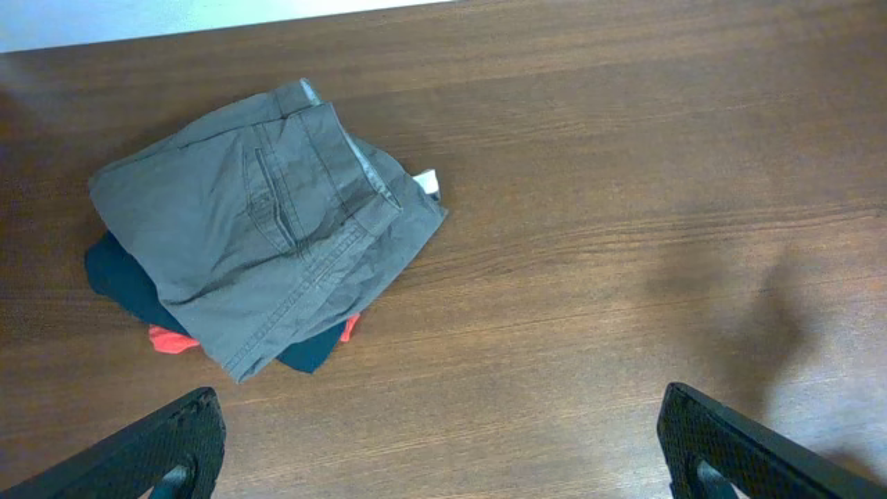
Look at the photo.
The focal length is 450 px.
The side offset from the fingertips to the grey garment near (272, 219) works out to 16.9 centimeters left.
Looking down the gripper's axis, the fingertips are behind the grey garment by 33.7 centimeters.
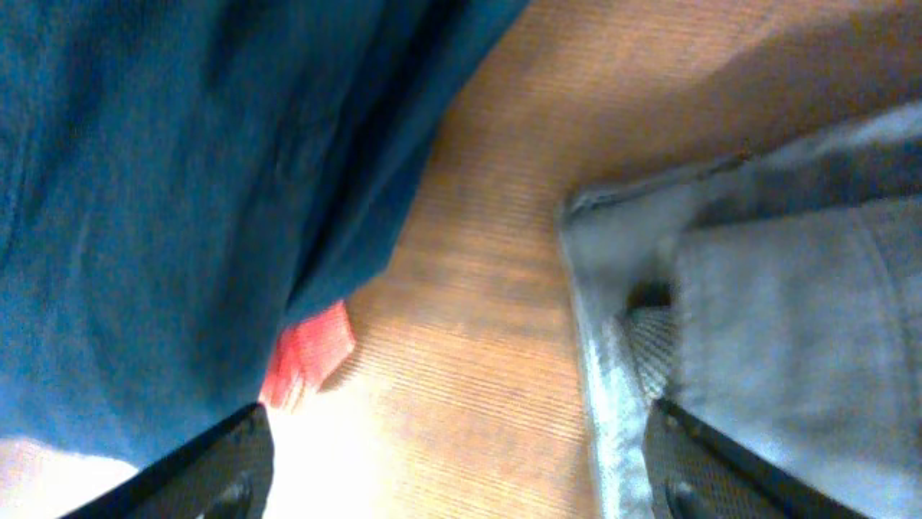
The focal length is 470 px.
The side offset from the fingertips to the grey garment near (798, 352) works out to 8.3 centimeters right.
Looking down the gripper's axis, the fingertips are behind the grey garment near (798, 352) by 2.1 centimeters.
